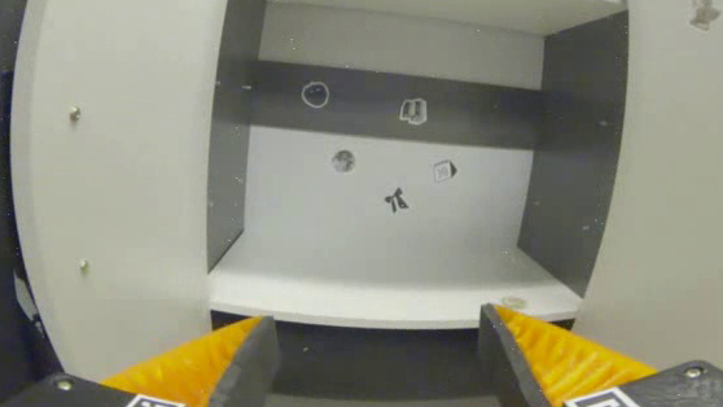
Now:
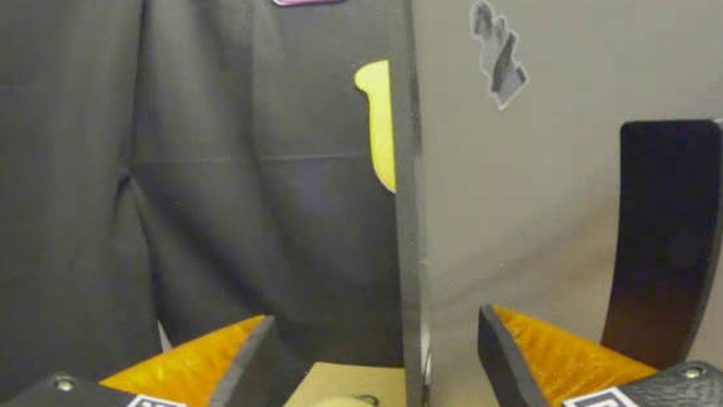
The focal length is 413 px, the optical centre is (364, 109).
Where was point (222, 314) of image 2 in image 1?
hidden
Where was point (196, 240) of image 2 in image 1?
hidden
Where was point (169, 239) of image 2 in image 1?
hidden
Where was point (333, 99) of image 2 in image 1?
hidden
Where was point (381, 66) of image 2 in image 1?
hidden
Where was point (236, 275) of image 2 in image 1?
hidden
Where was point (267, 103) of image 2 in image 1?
hidden
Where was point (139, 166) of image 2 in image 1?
hidden
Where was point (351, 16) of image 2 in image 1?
out of view
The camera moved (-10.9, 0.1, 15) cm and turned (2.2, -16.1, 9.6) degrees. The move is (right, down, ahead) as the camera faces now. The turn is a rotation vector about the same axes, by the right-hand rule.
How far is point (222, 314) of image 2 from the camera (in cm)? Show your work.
Same point in image 1: hidden, so can't triangulate
Estimated depth ≈ 81.6 cm
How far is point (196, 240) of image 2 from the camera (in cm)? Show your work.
Same point in image 1: hidden, so can't triangulate
Estimated depth ≈ 82.5 cm
